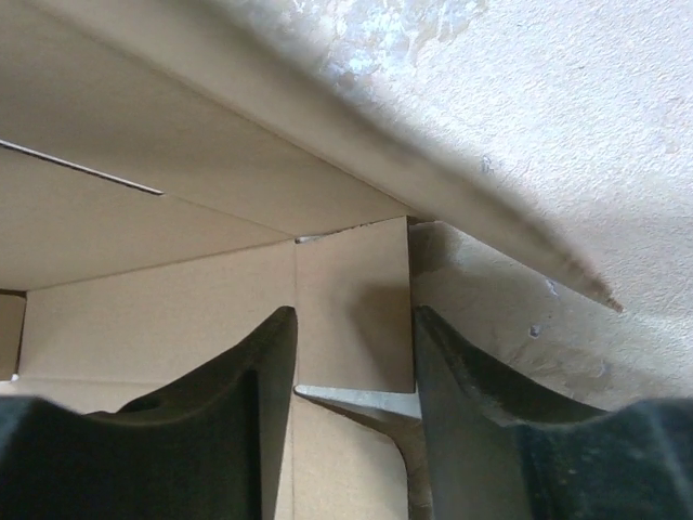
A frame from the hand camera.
Of the spot at 535,50 and the spot at 559,419, the lower depth value goes to the spot at 559,419.
From the viewpoint of this photo, the spot at 384,141 is 0.166 meters away.
Looking through the camera, the spot at 428,262 is about 0.157 meters away.
distance from the spot at 428,262 to the spot at 489,106 is roughly 0.054 meters
Measured from the camera, the spot at 489,106 is 0.151 meters away.
Behind the spot at 544,403, at a greater camera distance, sits the spot at 25,371, by 0.240 meters.
As the crow flies, the spot at 559,419 to the spot at 384,141 is 0.120 meters.
